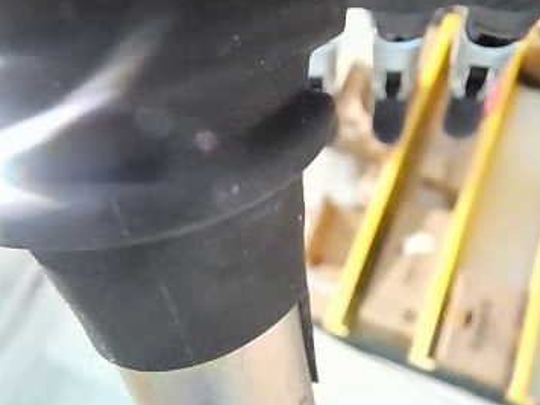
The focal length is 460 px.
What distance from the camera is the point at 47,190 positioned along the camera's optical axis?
0.182 ft

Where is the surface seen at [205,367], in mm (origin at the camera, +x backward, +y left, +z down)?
(-89, 12, 31)

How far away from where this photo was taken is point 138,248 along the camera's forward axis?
0.066 metres

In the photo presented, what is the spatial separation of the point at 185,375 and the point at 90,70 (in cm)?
6.0

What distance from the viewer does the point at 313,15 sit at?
6.0 centimetres

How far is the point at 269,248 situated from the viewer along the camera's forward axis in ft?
0.255

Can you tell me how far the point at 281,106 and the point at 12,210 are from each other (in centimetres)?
3.5

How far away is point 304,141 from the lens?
0.066 meters

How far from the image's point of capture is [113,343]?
78mm

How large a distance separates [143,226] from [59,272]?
2.1 cm

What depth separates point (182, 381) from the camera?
0.295 feet

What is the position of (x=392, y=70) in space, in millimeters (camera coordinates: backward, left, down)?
(-151, -42, -45)

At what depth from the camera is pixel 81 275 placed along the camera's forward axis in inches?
2.72

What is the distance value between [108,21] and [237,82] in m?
0.015

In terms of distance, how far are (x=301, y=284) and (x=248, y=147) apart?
0.123ft

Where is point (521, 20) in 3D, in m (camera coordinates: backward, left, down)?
(-0.138, -0.081, -0.059)

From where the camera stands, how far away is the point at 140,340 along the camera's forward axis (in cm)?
7.9
